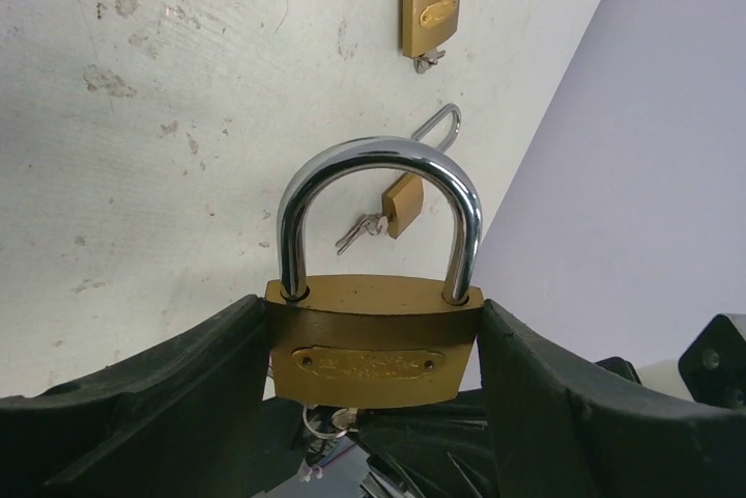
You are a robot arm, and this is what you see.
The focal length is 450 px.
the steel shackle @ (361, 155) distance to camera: 115mm
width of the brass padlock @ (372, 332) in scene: 55mm
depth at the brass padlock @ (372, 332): 129mm
